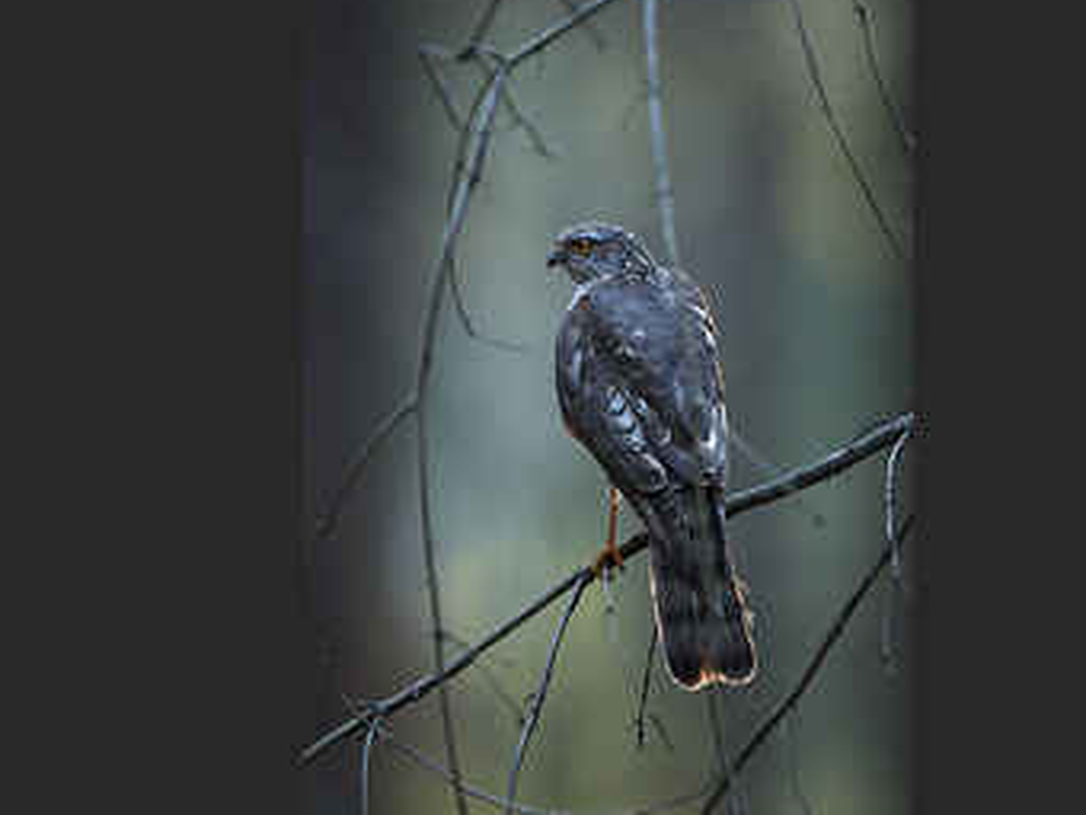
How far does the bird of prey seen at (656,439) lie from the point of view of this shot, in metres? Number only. 1.43
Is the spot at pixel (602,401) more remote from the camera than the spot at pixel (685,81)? no
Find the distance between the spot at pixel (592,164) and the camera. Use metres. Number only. 1.68
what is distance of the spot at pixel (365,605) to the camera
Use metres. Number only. 1.52
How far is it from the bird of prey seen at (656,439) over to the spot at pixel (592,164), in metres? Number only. 0.33
